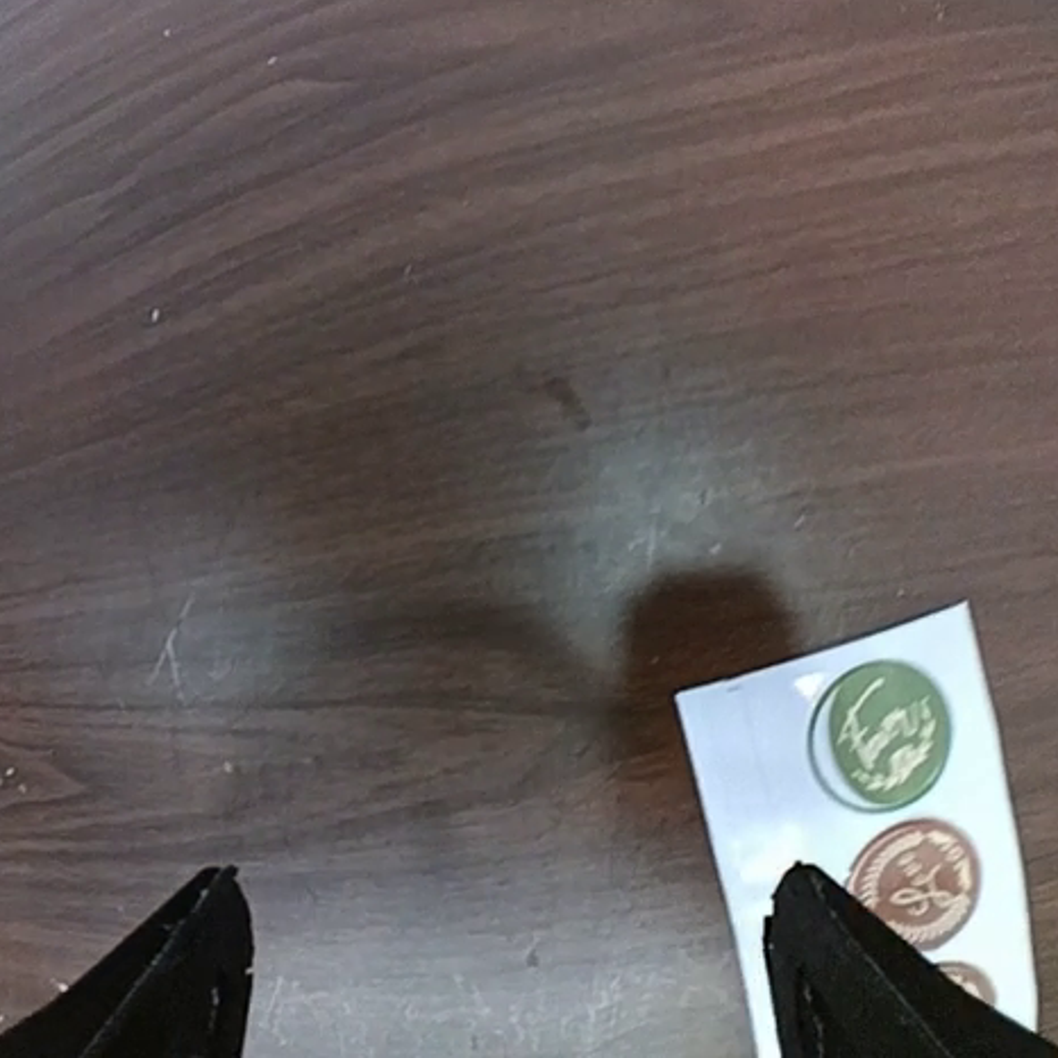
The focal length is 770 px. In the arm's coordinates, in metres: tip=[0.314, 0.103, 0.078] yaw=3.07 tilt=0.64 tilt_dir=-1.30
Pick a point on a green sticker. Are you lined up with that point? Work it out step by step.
Green sticker: at (882, 729)
Spot straight below the gripper: (586, 812)
Gap right in the image ≈ 0.065 m
Gap up in the image ≈ 0.016 m
Image right, in the arm's axes = (cos(yaw), sin(yaw)) = (cos(3.07), sin(3.07)) = (-0.997, 0.072)
Image up, in the arm's axes = (-sin(yaw), cos(yaw)) = (-0.072, -0.997)
Move = gap right * image right + gap up * image up = 0.065 * (-0.997, 0.072) + 0.016 * (-0.072, -0.997) = (-0.066, -0.011) m
Goal = tip + move = (0.314, 0.103) + (-0.066, -0.011) = (0.248, 0.092) m
Distance to move = sqrt((-0.066)^2 + (-0.011)^2) = 0.067 m
Lined up (within 0.02 m)? 0.067 >= 0.02, so no
